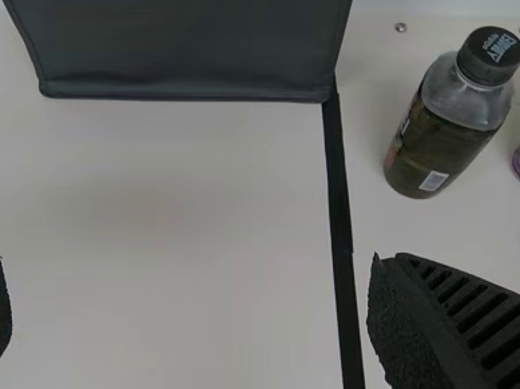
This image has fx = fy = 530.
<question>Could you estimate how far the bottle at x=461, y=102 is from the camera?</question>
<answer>I'd estimate 38.2 centimetres.</answer>
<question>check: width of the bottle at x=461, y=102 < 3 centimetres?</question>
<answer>No</answer>
